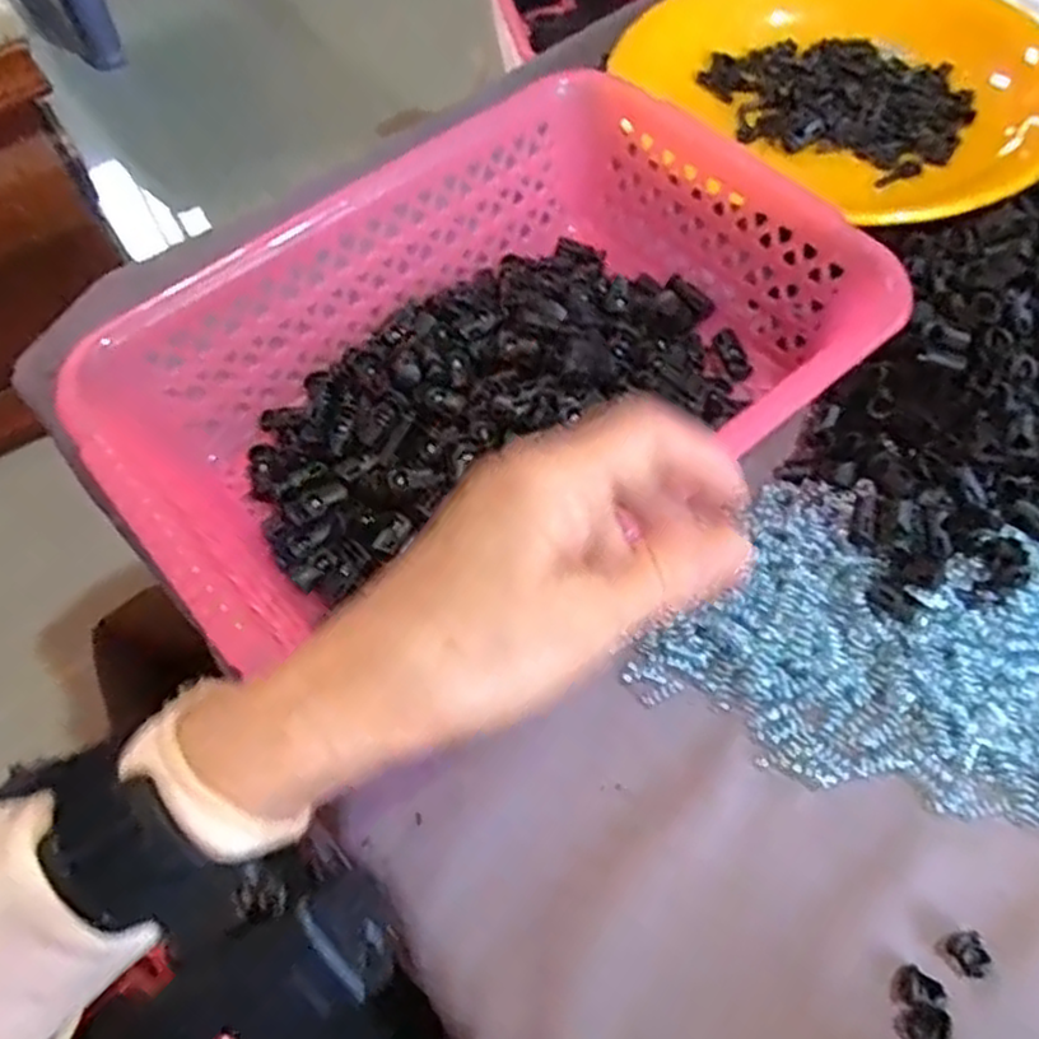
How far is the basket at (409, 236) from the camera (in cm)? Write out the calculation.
Opposite edges: (130, 541), (802, 191)
Real span ≈ 33.0 cm
Apparent span = √((802 - 130)² + (541 - 191)²) = 758 px
Focal length ≈ 900 px
Distance = focal length · real span / apparent span = 900 · 33.0 / 758 = 39.2 cm
